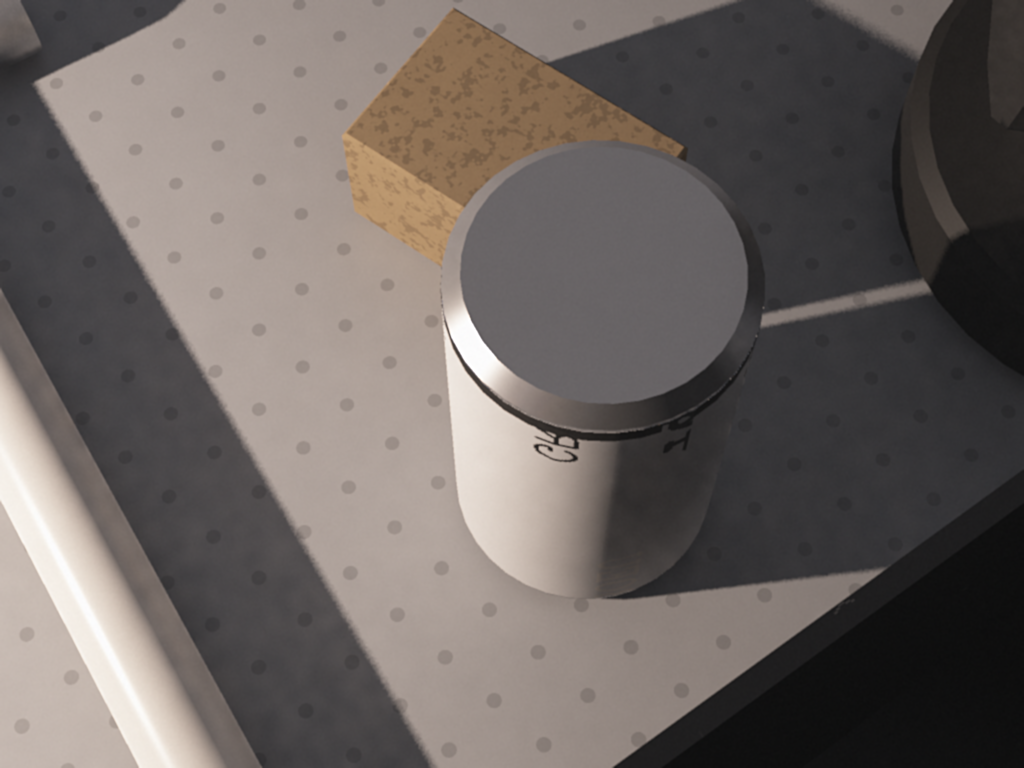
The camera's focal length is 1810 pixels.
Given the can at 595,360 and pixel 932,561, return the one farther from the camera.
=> The can at 595,360
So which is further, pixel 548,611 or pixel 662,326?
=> Pixel 548,611
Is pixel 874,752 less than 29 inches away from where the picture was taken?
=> Yes
